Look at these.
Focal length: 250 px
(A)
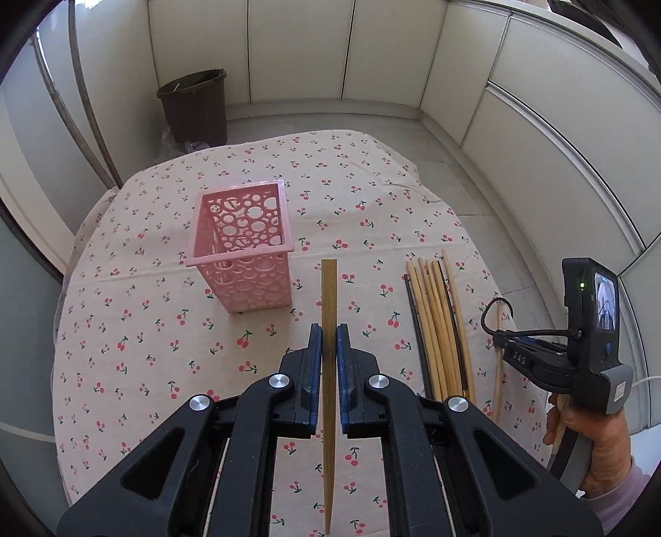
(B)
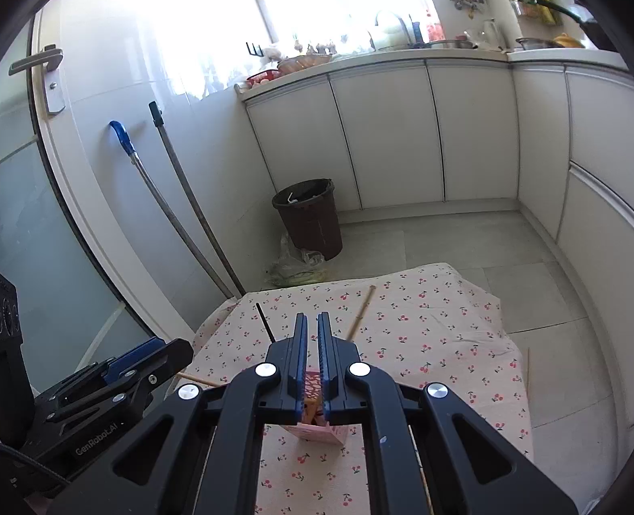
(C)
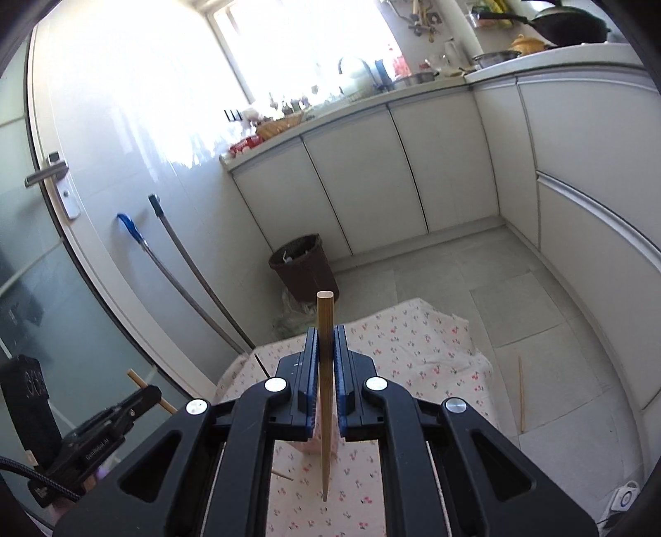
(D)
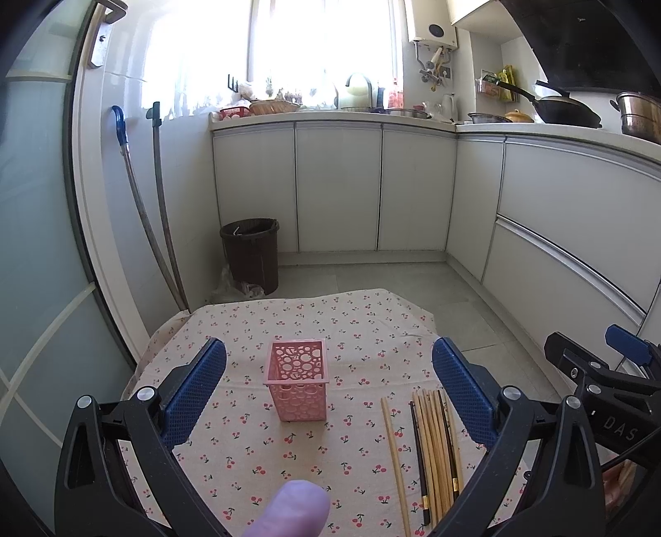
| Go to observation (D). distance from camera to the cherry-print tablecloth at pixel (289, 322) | 51.9 cm |
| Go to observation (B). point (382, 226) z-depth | 116.6 cm |
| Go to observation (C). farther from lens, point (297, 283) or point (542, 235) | point (297, 283) |
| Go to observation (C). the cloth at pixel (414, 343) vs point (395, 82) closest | the cloth at pixel (414, 343) |
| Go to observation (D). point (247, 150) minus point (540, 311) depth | 42.5 cm |
